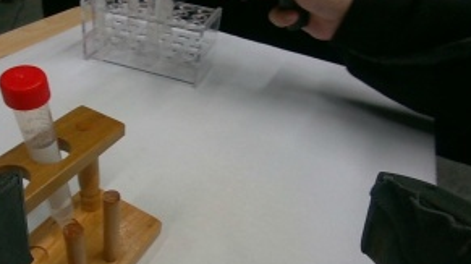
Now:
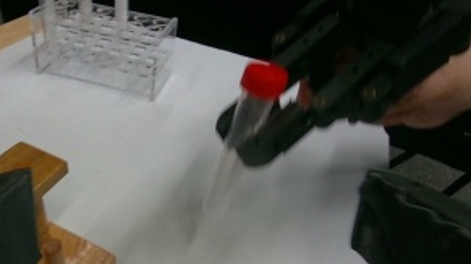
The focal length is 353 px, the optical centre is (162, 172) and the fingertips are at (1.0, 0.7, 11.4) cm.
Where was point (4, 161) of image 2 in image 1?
[67, 120]
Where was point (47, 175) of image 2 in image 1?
[107, 134]
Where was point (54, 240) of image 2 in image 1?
[113, 191]
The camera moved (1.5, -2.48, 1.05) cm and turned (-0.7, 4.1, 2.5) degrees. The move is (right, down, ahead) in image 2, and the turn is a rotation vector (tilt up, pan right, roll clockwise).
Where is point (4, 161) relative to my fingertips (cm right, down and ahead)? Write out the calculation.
Match in image 1: (67, 120)
Lens distortion: small
Corrected for the turn = (67, 120) rotated by (0.7, -4.1, -2.5) degrees = (37, 119)
Shift in y = 119 − 161 = -42 px
Pixels from centre = 119 − 172 = -53 px
Depth = (focal length × move down − pixels from centre × move ahead) / shift = (353 × (-2.48) − (-53) × 1.05) / (-42) = (-875.44 − (-55.65)) / (-42) = -819.79 / (-42) = 19.5 cm
Right of the camera = (x − centre x) × depth / focal length = (4 − 162) × 19.5 / 353 = -8.7 cm
Down from the camera = (y − centre y) × depth / focal length = (161 − 172) × 19.5 / 353 = -0.6 cm
From the fingertips = (right, down, depth) − fingertips = (-8.7, -0.6, 19.5) − (1.0, 0.7, 11.4) = (-9.7, -1.3, 8.1) cm
Would closing now pinch that exact spot? no
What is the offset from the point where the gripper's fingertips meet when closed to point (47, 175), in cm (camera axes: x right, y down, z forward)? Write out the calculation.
Match in image 1: (107, 134)
Lens distortion: small
Corrected for the turn = (107, 134) rotated by (0.7, -4.1, -2.5) degrees = (79, 132)
Shift in y = 132 − 175 = -43 px
Pixels from centre = 132 − 172 = -40 px
Depth = (focal length × move down − pixels from centre × move ahead) / shift = (353 × (-2.48) − (-40) × 1.05) / (-43) = (-875.44 − (-42)) / (-43) = -833.44 / (-43) = 19.4 cm
Right of the camera = (x − centre x) × depth / focal length = (47 − 162) × 19.4 / 353 = -6.3 cm
Down from the camera = (y − centre y) × depth / focal length = (175 − 172) × 19.4 / 353 = 0.2 cm
From the fingertips = (right, down, depth) − fingertips = (-6.3, 0.2, 19.4) − (1.0, 0.7, 11.4) = (-7.3, -0.5, 8.0) cm
Would closing now pinch that exact spot? no
